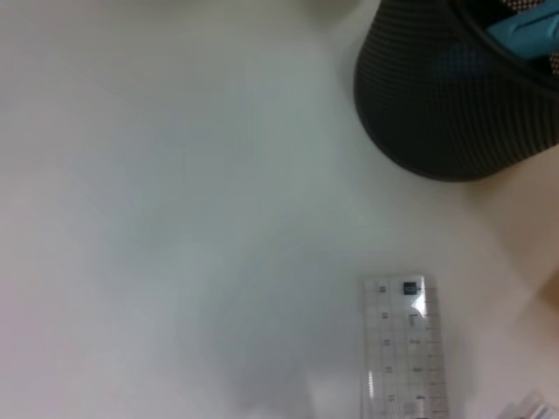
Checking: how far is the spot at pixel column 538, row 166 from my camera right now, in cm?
Looking through the camera, the spot at pixel column 538, row 166 is about 21.3 centimeters away.
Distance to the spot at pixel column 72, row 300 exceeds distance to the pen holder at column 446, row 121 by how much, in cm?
The additional distance from the camera to the spot at pixel column 72, row 300, beyond the pen holder at column 446, row 121, is 4.6 centimeters.
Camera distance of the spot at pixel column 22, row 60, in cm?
The depth of the spot at pixel column 22, row 60 is 21.3 centimeters.
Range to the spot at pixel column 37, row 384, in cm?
In this image, the depth of the spot at pixel column 37, row 384 is roughly 19.8 centimeters.
